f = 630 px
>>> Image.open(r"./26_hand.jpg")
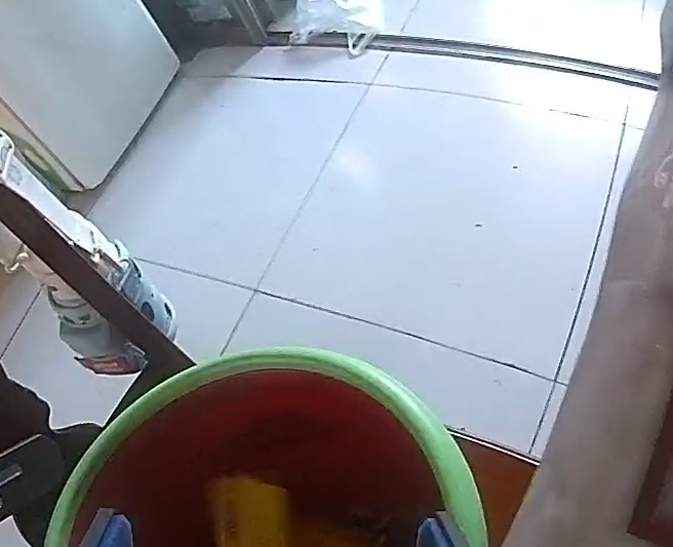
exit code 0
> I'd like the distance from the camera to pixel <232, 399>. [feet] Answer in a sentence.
That's 1.2 feet.
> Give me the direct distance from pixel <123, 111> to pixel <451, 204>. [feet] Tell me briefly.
Straight line: 3.0 feet.
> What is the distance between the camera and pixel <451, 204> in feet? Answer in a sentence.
It's about 4.0 feet away.
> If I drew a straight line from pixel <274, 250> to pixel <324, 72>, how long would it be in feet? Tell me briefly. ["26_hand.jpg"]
Somewhere around 1.8 feet.
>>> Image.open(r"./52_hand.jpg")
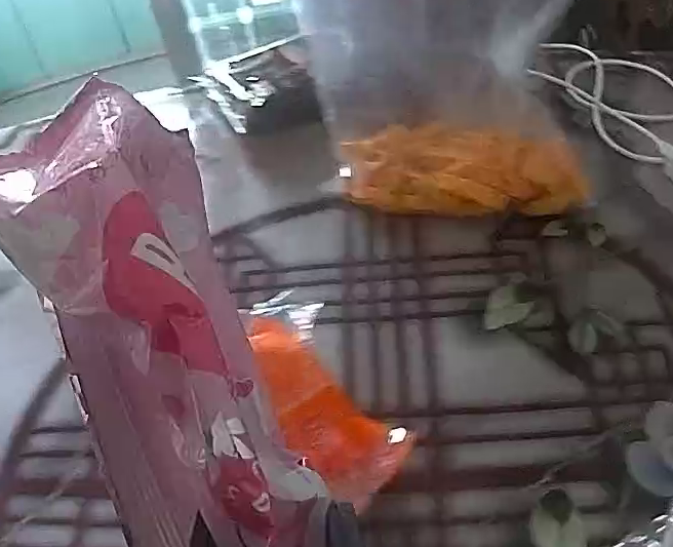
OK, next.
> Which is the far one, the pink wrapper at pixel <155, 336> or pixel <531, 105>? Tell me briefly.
pixel <531, 105>
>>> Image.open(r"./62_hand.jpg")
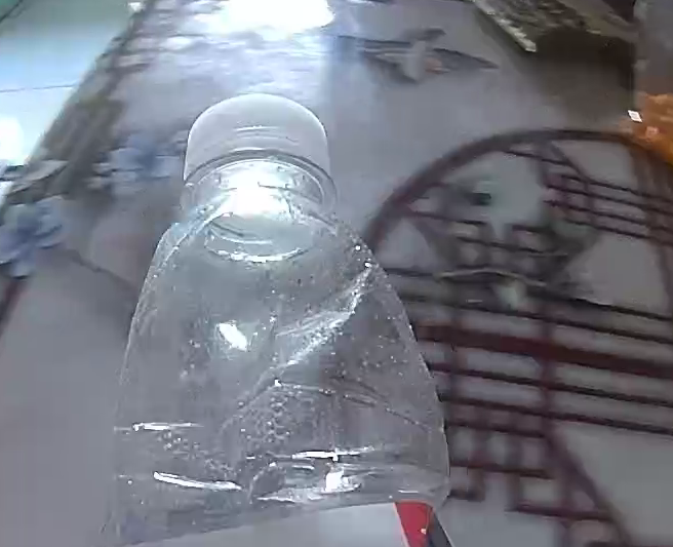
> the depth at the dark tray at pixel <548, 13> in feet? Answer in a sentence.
The dark tray at pixel <548, 13> sits about 1.7 feet away.
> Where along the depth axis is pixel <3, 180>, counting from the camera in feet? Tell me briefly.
Close to 5.0 feet.
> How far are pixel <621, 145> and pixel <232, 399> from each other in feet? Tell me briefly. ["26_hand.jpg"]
roughly 3.6 feet
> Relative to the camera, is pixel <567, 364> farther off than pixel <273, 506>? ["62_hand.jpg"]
Yes.
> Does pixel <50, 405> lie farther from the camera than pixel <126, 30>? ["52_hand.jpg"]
No.
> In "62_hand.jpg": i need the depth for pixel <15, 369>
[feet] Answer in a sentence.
It's 1.0 feet away.
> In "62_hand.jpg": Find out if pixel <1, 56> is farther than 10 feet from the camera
No.
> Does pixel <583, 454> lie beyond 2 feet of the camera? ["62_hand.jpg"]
No.
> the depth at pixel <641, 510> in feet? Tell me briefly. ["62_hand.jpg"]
About 0.9 feet.
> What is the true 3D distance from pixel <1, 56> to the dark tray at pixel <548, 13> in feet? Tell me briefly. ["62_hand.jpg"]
Just about 7.0 feet.
